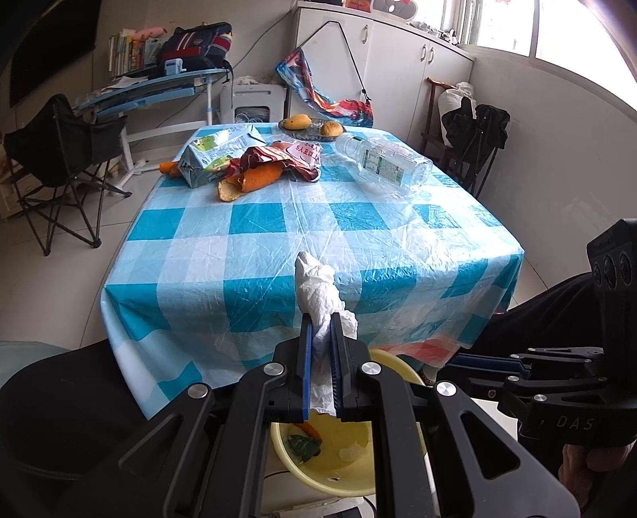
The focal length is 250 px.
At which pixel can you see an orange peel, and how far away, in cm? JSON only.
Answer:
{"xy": [251, 183], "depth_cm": 26.0}

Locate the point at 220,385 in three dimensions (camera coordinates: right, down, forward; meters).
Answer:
(-0.113, 0.149, 0.246)

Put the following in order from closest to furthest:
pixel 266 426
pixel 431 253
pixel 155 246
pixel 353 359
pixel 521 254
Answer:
1. pixel 266 426
2. pixel 353 359
3. pixel 155 246
4. pixel 431 253
5. pixel 521 254

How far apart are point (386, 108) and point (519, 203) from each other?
973 mm

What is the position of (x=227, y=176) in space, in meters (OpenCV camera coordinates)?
(-0.113, -0.104, 0.281)

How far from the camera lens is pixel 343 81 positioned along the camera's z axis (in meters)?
1.097

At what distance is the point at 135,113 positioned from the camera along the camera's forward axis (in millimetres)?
1029

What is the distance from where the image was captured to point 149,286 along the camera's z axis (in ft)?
0.521

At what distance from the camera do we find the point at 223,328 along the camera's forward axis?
0.188 metres

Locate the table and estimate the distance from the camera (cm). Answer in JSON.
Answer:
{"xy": [278, 255], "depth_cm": 20.1}

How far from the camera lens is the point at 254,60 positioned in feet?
3.531

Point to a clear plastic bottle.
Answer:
(384, 163)

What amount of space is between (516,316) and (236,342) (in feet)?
1.294

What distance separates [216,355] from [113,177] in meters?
1.641

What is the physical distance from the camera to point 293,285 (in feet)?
0.602

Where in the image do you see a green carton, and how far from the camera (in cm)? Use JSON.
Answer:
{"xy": [211, 157], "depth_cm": 27.0}

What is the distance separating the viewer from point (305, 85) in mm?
1053

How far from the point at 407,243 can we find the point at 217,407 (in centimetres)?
22.0

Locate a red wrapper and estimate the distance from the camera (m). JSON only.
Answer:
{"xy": [278, 155], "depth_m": 0.253}

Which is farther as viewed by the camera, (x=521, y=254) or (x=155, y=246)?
(x=521, y=254)

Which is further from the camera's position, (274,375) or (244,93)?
(244,93)

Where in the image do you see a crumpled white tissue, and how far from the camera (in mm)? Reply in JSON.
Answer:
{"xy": [318, 287], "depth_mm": 117}

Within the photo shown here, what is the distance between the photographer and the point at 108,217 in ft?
2.873
